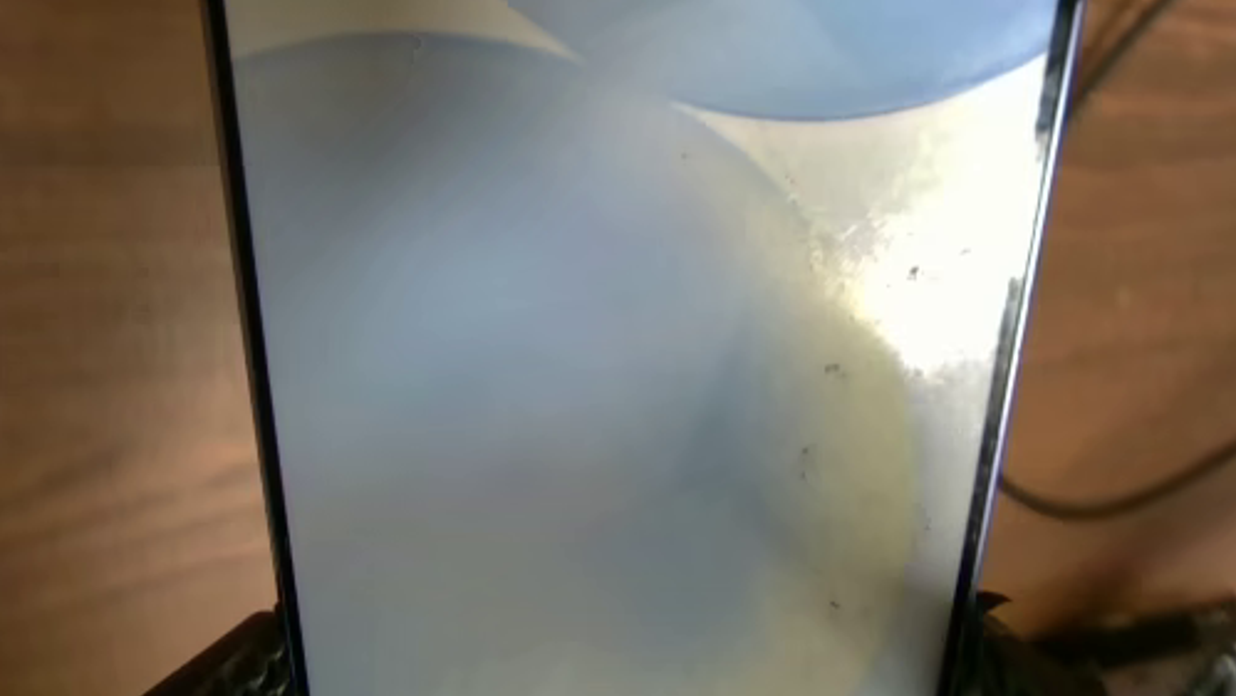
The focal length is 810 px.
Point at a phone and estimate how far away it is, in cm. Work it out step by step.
Pixel: (640, 162)
Edge pixels: (251, 374), (1011, 374)
Apparent size = 1011 − 251 = 760 px
Real size ≈ 7.7 cm
Depth = focal length × real size ÷ apparent size = 810 × 7.7 ÷ 760 = 8.2 cm
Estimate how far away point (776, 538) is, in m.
0.09
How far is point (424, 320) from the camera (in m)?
0.08
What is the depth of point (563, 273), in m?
0.08
